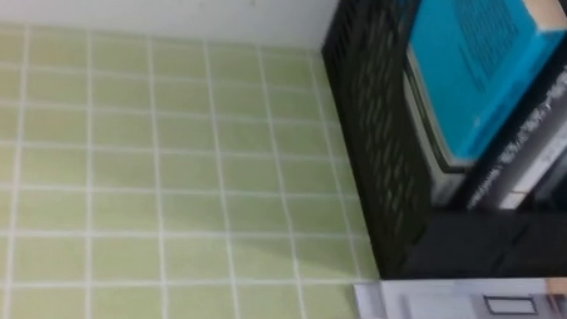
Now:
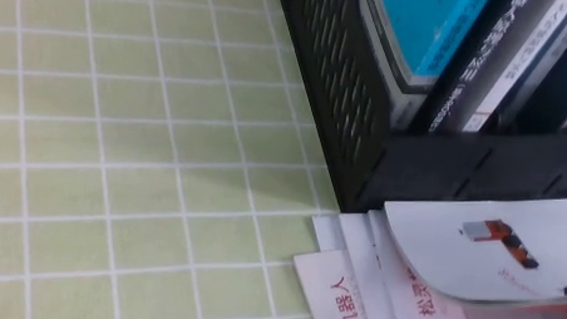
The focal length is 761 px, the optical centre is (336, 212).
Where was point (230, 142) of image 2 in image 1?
[278, 213]
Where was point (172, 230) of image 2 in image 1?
[222, 296]
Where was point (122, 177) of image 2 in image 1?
[177, 245]
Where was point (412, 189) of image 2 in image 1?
[450, 262]
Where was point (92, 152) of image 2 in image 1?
[151, 221]
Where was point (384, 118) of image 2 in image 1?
[425, 195]
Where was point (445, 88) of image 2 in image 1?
[484, 169]
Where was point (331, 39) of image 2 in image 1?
[376, 119]
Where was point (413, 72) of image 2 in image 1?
[453, 153]
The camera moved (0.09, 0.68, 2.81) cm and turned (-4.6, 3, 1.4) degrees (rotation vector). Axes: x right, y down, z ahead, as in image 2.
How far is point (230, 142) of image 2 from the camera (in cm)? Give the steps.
In image 1: (278, 213)
Lens distortion: small
Corrected for the turn = (278, 213) rotated by (4.6, -3, -1.4) degrees = (237, 154)
Shift in y = 154 − 142 = 12 px
Pixels from centre = 154 − 212 = -58 px
Depth = (focal length × move down − pixels from centre × move ahead) ÷ shift = (761 × 0.68 − (-58) × 2.81) ÷ 12 = (517.48 − (-162.98)) ÷ 12 = 680.46 ÷ 12 = 56.7 cm
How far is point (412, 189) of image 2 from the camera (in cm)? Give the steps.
In image 1: (450, 262)
Lens distortion: small
Corrected for the turn = (450, 262) rotated by (4.6, -3, -1.4) degrees = (410, 198)
Shift in y = 198 − 189 = 9 px, too small to triangulate
Depth ≈ 54.8 cm
